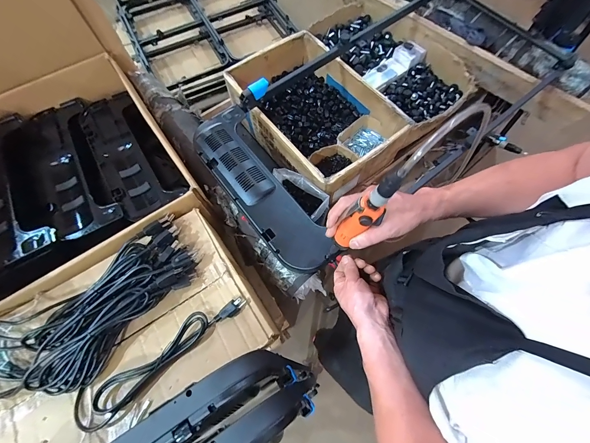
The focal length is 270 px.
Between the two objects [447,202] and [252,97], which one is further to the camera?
[252,97]

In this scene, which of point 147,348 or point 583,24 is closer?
point 147,348

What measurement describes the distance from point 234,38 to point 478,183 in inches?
84.93

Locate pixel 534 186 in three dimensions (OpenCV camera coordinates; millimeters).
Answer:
(345, -51, 392)

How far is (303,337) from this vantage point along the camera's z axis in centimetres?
138.1

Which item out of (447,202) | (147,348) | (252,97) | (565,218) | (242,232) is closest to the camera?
(565,218)

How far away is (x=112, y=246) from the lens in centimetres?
55.5

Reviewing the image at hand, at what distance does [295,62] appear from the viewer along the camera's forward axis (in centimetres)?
101.4

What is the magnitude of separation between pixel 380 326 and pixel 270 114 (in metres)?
0.807

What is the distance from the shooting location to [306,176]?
29.70 inches

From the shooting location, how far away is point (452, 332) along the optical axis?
0.975 ft

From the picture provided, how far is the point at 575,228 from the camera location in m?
0.255

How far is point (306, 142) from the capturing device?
3.061 feet

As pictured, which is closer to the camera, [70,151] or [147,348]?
[147,348]

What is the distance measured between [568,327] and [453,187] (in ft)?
0.825

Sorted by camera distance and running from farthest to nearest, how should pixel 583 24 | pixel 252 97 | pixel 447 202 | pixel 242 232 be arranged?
pixel 583 24
pixel 252 97
pixel 242 232
pixel 447 202

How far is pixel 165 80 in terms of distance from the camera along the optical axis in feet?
6.149

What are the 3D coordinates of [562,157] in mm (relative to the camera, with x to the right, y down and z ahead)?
(380, -90, 388)

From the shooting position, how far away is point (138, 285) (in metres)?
0.514

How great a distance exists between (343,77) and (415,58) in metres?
0.295

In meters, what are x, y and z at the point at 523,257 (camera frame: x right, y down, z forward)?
(0.249, 0.040, 0.295)

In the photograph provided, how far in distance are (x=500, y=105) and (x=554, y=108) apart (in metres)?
0.202

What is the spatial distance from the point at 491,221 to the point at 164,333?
0.597 m
